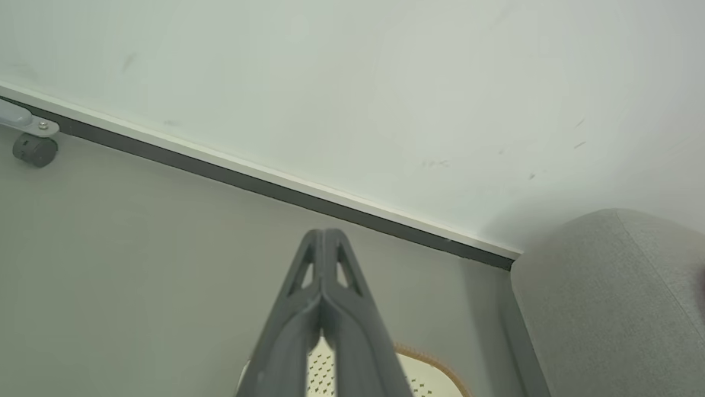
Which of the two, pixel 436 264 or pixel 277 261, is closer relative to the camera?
pixel 277 261

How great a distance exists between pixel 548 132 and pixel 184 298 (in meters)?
0.697

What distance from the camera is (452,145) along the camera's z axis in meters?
0.723

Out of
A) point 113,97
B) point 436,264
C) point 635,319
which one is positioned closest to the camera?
point 635,319

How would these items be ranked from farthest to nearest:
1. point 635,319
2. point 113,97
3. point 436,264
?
1. point 436,264
2. point 113,97
3. point 635,319

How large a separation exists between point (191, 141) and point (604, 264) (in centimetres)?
74.5

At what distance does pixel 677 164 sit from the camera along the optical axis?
749 mm

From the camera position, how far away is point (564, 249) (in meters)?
0.662

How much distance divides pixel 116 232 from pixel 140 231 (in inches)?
1.50

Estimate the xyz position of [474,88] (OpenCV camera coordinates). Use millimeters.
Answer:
(205, -183, 654)

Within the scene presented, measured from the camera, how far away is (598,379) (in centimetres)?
52.1

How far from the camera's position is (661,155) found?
29.08 inches

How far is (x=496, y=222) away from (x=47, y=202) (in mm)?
875

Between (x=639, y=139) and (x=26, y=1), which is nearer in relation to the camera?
(x=26, y=1)

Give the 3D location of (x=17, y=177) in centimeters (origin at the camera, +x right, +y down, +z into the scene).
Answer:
(-57.1, -3.8, 57.3)

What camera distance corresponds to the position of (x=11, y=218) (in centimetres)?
52.3

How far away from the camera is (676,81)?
646 mm

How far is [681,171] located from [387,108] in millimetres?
595

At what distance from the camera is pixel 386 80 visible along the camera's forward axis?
2.109 feet

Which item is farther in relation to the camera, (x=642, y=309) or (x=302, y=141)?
(x=302, y=141)

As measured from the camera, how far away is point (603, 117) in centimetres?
68.8

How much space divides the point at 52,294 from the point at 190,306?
194mm

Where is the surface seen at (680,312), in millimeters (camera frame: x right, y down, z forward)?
(431, 149, 493)
